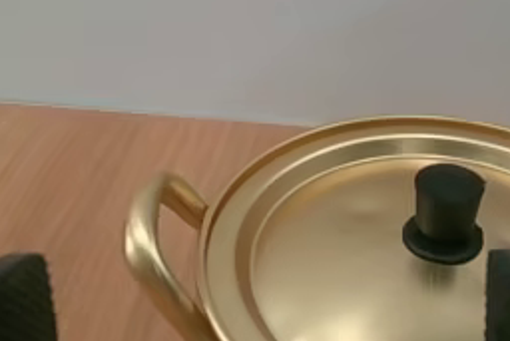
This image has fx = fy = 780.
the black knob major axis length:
31 mm.
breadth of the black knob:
20 mm.
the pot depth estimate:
245 mm.
